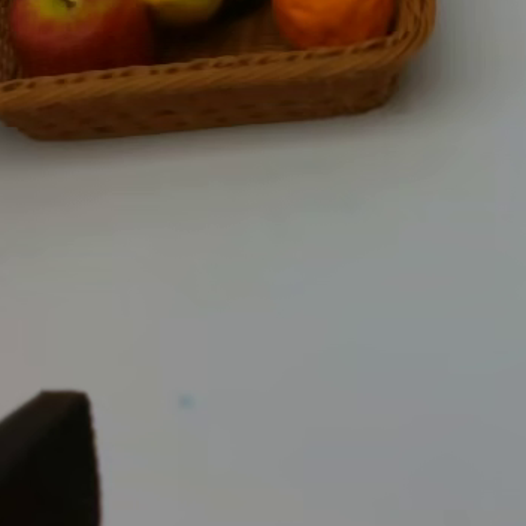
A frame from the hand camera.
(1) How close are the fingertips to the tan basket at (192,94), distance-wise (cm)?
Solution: 41.3 cm
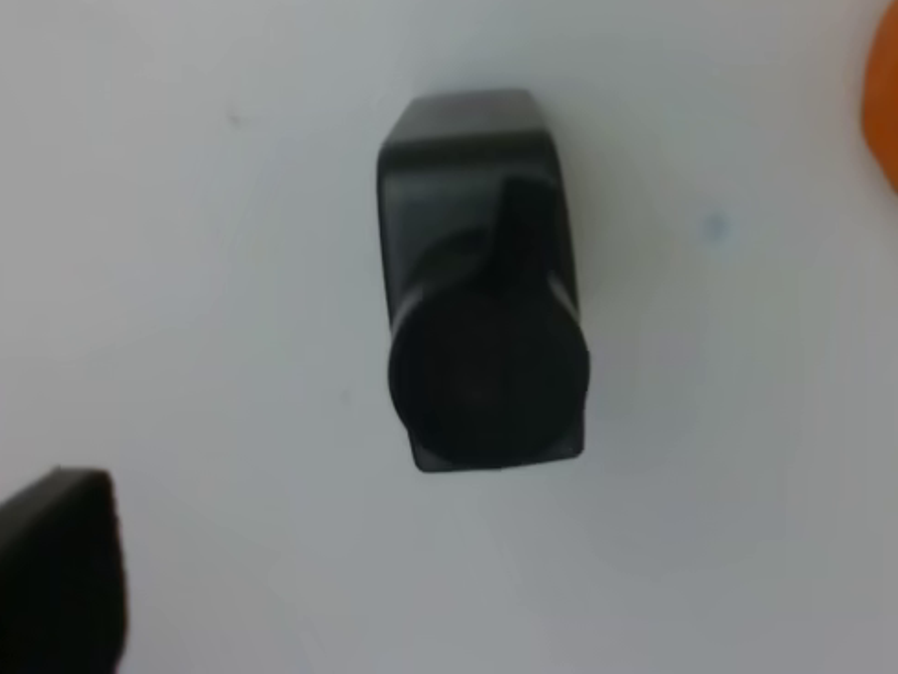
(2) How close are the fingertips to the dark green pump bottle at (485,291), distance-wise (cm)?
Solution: 6.0 cm
